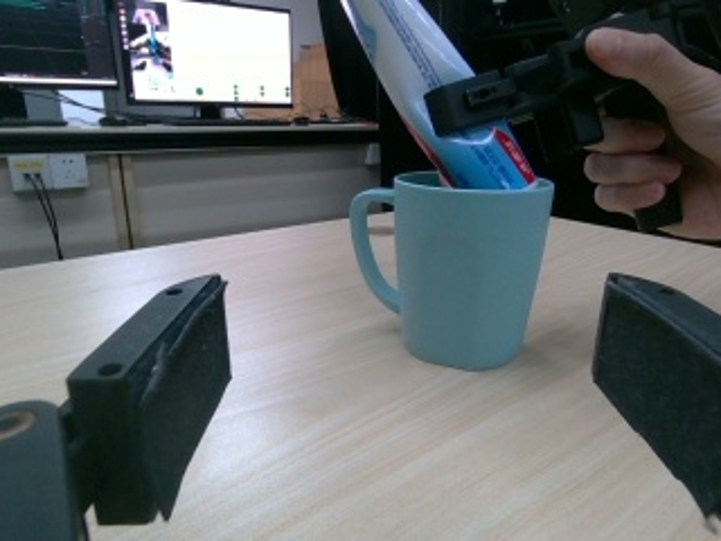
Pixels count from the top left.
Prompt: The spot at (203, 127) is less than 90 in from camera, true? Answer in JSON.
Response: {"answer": true}

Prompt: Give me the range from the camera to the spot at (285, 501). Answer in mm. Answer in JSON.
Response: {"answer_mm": 179}

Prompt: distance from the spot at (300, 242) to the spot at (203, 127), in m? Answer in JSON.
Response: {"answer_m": 0.899}

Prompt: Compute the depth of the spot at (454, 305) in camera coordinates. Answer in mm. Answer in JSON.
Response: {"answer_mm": 260}

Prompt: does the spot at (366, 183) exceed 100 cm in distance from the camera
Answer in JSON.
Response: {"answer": true}

